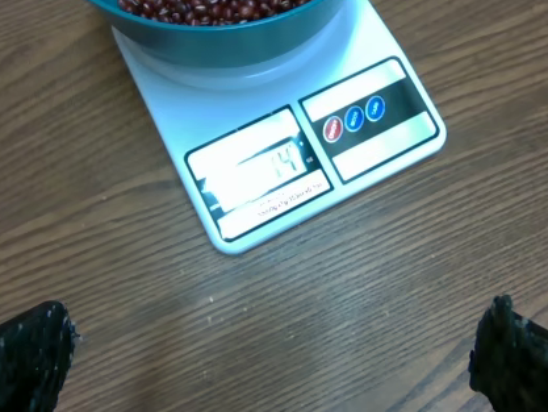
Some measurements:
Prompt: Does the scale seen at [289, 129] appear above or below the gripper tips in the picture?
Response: above

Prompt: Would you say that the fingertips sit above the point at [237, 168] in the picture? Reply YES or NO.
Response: NO

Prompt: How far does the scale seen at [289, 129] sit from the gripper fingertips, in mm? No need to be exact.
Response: 162

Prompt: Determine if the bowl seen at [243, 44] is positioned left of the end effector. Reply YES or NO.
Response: YES

